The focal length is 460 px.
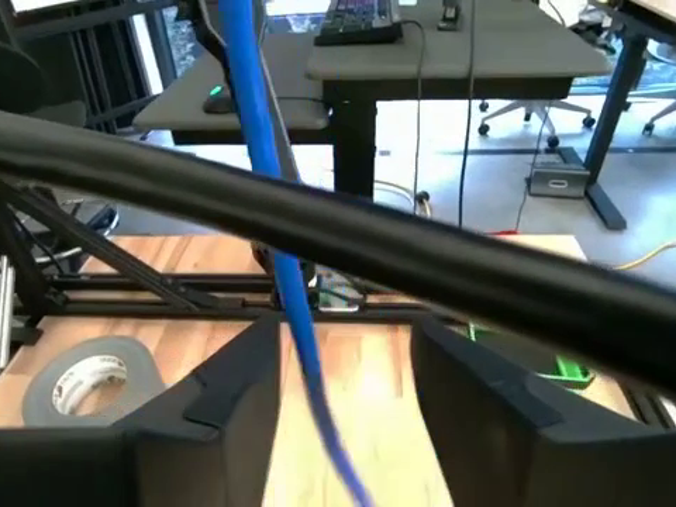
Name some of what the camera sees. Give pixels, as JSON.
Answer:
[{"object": "cord", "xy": [296, 304]}]

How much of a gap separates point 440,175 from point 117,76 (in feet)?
6.284

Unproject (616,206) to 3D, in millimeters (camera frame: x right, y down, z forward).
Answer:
(1255, -214, 2137)

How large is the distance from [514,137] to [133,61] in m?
2.307

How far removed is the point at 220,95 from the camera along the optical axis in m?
0.787

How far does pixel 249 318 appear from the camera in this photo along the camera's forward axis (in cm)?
58.7

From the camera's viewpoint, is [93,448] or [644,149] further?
[644,149]

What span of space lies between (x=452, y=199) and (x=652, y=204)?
0.867 m

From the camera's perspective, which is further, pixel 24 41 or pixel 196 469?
pixel 24 41

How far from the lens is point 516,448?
64 millimetres

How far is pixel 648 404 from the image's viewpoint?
46.7cm

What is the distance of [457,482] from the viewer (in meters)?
0.083

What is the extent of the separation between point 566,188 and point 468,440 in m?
2.411

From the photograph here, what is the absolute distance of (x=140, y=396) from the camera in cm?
44.6

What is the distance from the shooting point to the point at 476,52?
0.754m

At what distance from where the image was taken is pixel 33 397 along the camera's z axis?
0.444 metres

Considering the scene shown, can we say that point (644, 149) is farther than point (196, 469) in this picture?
Yes

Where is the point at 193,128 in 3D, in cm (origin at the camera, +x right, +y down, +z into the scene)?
(-25.1, -21.6, 77.1)
